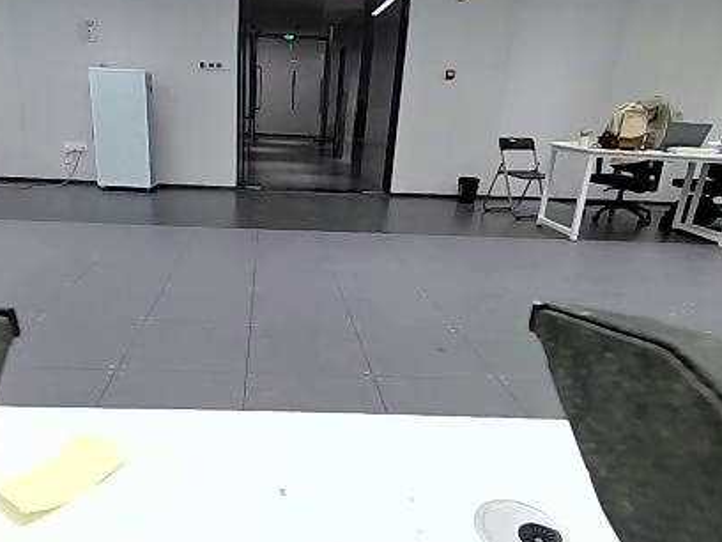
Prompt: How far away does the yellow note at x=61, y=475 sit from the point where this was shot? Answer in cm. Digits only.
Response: 36.6

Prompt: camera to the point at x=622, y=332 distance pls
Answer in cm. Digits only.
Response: 8.3

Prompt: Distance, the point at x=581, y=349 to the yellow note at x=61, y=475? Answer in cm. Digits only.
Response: 39.9

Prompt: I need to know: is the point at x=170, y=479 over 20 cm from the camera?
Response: Yep

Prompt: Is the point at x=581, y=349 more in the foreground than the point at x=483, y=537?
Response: Yep

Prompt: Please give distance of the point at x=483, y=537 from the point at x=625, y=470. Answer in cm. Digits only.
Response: 32.6

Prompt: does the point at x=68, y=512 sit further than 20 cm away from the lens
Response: Yep

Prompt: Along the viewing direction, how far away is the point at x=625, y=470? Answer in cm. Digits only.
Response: 8.2

